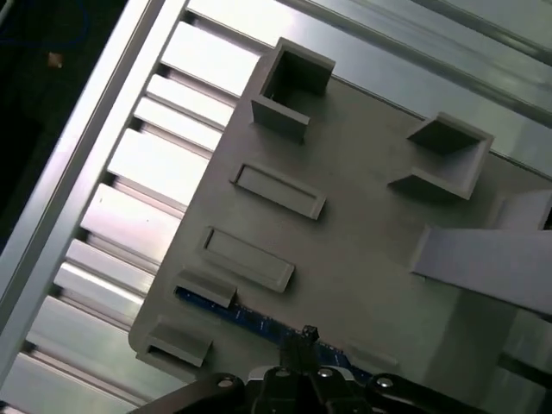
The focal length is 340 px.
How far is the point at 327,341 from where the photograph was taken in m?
0.210

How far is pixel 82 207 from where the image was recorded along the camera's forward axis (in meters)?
0.217

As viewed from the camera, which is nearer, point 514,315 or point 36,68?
point 514,315

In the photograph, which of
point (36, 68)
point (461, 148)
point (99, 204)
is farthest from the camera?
point (36, 68)

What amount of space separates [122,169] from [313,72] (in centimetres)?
13.2

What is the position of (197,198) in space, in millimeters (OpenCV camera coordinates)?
(-48, -8, 212)

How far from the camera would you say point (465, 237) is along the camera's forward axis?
0.170 m

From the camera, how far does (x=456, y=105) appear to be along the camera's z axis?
224 millimetres

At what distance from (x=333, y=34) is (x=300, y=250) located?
14.3 centimetres

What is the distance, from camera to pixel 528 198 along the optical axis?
193 mm

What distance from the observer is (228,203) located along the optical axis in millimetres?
212

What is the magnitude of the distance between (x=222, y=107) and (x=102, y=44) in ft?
3.344

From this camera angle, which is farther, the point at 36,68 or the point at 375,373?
the point at 36,68

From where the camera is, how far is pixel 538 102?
0.740 feet

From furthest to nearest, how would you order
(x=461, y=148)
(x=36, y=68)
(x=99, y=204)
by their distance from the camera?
(x=36, y=68) > (x=99, y=204) > (x=461, y=148)

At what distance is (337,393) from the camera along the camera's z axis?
0.326 feet

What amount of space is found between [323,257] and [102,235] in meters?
0.141

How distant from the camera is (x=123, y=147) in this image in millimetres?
219

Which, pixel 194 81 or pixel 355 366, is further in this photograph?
pixel 194 81

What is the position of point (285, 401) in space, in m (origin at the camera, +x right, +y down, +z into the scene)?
(0.003, 0.052, 0.094)

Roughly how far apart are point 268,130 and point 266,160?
0.062 ft

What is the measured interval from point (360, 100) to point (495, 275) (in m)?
0.130

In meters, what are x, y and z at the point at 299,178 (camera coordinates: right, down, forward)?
(0.015, -0.021, 0.213)
